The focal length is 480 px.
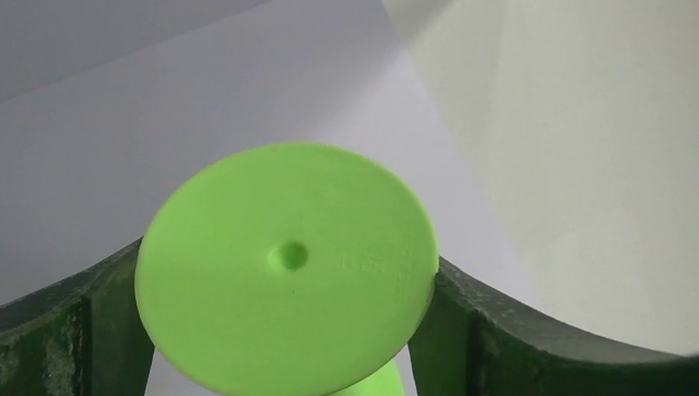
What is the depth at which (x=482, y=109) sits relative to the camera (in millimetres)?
887

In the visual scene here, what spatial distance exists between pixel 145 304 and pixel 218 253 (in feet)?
0.066

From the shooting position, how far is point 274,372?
0.322 ft

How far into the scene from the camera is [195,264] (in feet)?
0.365

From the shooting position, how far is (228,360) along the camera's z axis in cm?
9.9

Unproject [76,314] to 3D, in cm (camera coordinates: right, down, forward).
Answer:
(-5.1, 2.2, 8.4)

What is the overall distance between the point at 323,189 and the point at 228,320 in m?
0.041

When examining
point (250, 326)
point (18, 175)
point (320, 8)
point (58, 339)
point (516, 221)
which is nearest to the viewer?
point (58, 339)

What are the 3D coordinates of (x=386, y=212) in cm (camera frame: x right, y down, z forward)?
(0.9, 0.4, 12.1)

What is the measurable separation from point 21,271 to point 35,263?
0.067ft

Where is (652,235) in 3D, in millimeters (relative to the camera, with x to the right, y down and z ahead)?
(537, 67, 897)

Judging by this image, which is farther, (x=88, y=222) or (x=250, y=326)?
(x=88, y=222)

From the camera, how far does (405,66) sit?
0.752 meters

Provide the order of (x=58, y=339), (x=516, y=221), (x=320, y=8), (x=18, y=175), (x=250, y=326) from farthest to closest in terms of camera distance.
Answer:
(x=516, y=221)
(x=320, y=8)
(x=18, y=175)
(x=250, y=326)
(x=58, y=339)

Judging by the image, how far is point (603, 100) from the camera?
0.931 meters

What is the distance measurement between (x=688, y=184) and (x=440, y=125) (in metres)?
0.524

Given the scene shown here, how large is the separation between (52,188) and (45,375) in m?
0.658

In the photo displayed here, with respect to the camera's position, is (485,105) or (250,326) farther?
(485,105)

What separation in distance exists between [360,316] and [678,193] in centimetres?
101.2

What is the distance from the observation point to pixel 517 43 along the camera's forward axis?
922 millimetres

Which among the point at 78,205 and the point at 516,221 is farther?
the point at 516,221

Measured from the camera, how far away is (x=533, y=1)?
0.939 m

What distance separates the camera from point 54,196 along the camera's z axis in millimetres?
619
